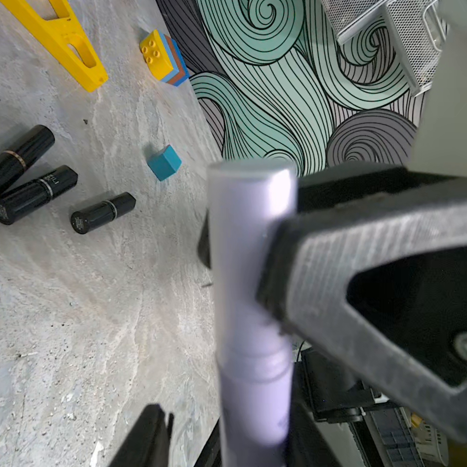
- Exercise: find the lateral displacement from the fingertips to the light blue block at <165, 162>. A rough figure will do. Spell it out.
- left eight centimetres
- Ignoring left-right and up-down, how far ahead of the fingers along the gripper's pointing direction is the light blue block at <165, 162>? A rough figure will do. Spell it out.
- thirty-six centimetres
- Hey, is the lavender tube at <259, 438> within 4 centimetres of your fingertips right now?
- yes
